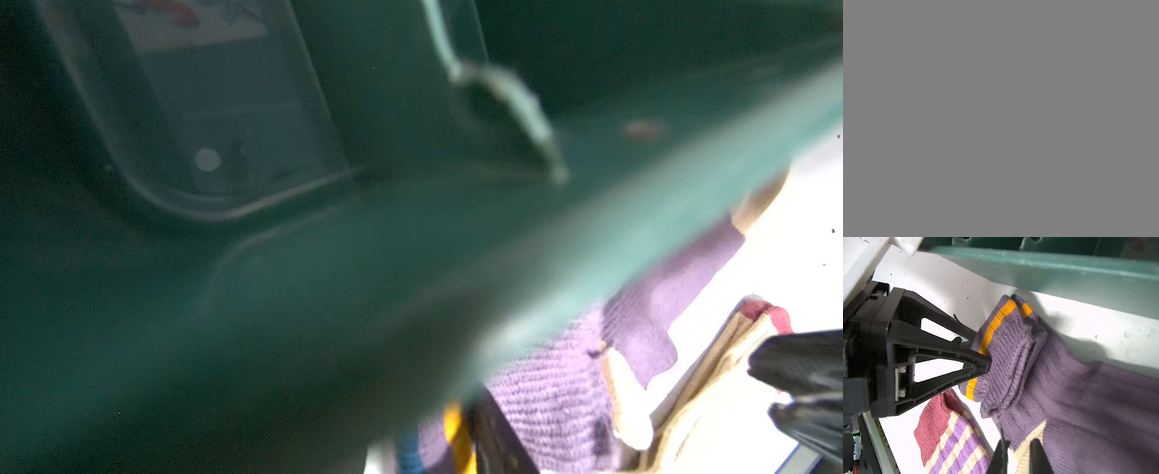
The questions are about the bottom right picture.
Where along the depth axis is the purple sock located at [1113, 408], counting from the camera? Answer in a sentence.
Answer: The purple sock located at [1113, 408] sits about 0.108 m away.
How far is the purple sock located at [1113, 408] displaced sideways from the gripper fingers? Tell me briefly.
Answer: Best guess: 0.056 m right.
